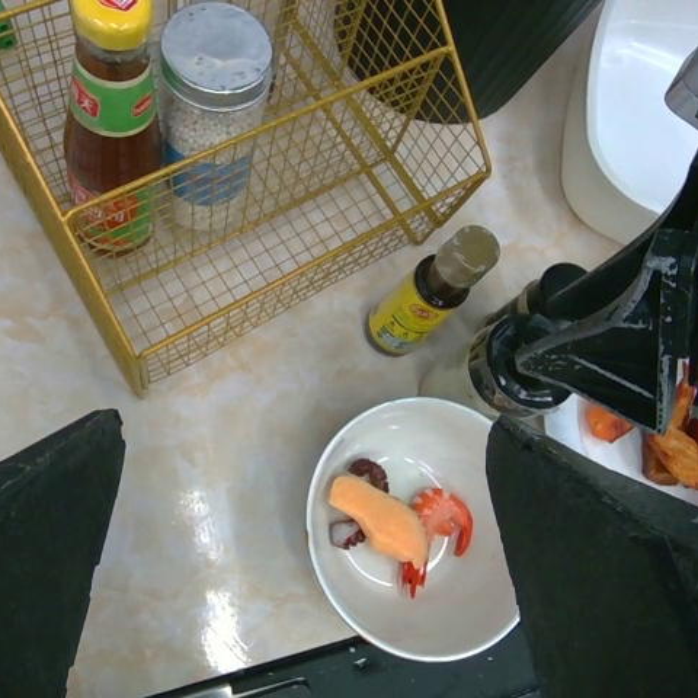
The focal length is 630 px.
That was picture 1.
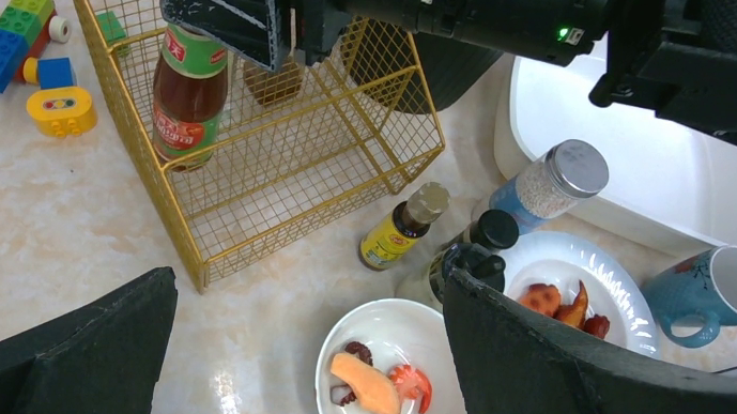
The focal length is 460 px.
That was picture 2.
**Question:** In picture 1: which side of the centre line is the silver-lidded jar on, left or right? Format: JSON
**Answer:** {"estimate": "left"}

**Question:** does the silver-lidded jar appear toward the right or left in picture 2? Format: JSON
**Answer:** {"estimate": "right"}

